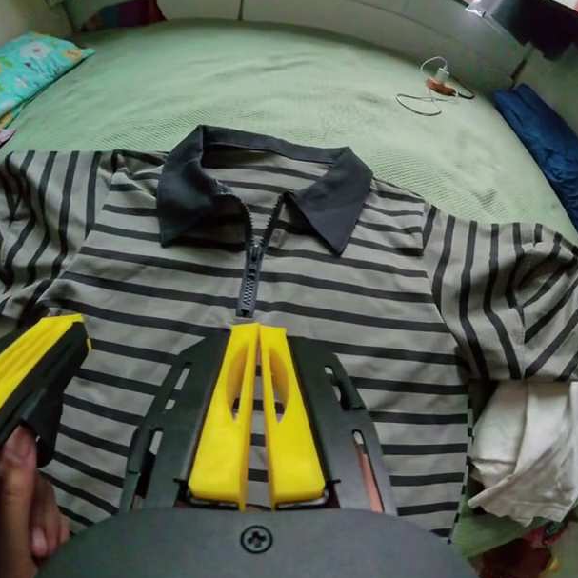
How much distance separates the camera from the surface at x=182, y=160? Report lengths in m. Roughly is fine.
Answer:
Roughly 0.37 m.
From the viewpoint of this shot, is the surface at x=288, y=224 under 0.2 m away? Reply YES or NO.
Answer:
NO
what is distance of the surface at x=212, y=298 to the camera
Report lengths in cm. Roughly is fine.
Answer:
Close to 32 cm.
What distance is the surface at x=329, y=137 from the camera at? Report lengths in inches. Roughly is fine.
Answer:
Around 19 in.
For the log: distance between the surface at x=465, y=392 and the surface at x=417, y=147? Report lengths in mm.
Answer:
535 mm or so.
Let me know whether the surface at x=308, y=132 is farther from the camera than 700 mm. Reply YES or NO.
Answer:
NO
